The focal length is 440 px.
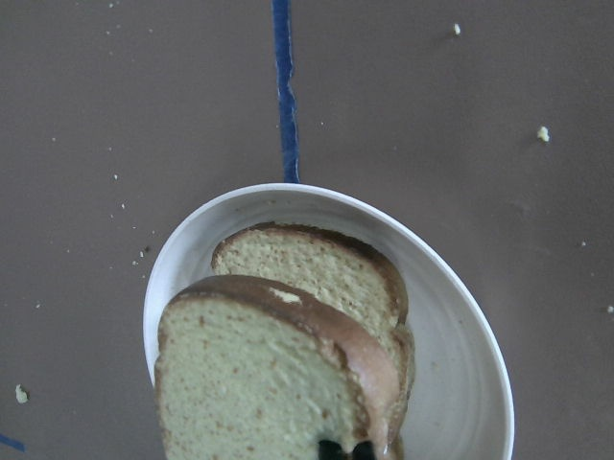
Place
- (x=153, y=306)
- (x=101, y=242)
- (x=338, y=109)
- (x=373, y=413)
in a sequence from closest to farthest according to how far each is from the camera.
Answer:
(x=373, y=413)
(x=338, y=109)
(x=153, y=306)
(x=101, y=242)

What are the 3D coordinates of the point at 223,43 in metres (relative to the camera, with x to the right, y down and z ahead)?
(-0.045, -0.097, 0.232)

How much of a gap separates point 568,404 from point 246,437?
14.0cm

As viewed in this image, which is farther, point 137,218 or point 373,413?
point 137,218

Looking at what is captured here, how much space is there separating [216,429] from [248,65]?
0.171 meters

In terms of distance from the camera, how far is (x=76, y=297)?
1.090ft

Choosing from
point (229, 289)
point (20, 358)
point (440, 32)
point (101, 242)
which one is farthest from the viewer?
point (20, 358)

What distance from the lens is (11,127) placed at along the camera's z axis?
1.064 feet

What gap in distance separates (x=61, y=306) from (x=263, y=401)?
25.6 centimetres

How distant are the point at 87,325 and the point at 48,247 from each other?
0.216ft

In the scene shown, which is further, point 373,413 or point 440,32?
point 440,32

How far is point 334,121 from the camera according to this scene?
0.701 feet

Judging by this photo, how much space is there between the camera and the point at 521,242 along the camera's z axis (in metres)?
0.188

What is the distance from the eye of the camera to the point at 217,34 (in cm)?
23.2

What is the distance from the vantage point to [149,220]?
0.927ft

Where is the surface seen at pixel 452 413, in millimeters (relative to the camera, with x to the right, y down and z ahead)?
(71, 91, 217)

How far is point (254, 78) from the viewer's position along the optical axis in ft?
0.747

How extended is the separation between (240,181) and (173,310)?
9.5 cm

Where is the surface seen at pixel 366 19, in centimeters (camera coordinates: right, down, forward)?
(2.6, -9.3, 19.7)

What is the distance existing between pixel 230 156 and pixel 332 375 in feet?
0.473

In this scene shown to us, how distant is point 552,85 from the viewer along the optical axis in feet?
0.564

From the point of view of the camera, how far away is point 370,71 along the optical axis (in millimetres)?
201

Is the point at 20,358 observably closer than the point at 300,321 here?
No
